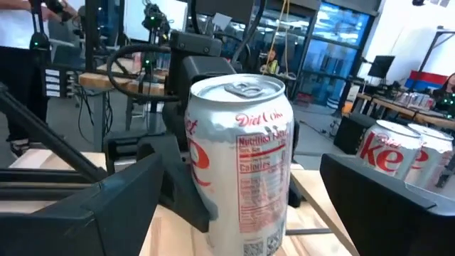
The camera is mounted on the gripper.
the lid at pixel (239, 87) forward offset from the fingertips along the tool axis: 3.8 centimeters
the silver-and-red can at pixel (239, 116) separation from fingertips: 2.4 centimeters
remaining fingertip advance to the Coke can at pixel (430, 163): 18.1 centimeters
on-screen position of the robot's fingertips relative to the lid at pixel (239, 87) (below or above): Below
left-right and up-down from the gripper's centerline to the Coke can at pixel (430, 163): Right 27.2 centimeters, then down 10.5 centimeters
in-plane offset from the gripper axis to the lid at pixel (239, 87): Left 0.3 centimeters, then up 2.9 centimeters
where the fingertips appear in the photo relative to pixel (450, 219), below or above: Above
